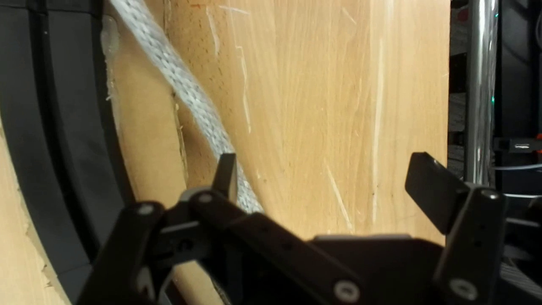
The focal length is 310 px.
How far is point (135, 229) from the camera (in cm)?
9.5
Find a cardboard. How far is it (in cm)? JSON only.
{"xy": [148, 131], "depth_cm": 23.7}
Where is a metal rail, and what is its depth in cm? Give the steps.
Position in the image: (481, 93)
Edges: (467, 92), (494, 93)
Size in the image = sqrt((494 - 467)**2 + (93 - 92)**2) = 27 px
True size ~ 2.7 cm
Distance from the camera = focal length * true size / size in the image = 310 * 2.7 / 27 = 31.0 cm
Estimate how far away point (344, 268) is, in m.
0.072
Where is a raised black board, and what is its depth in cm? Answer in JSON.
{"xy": [76, 126], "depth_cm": 21.4}
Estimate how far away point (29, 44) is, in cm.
20.5
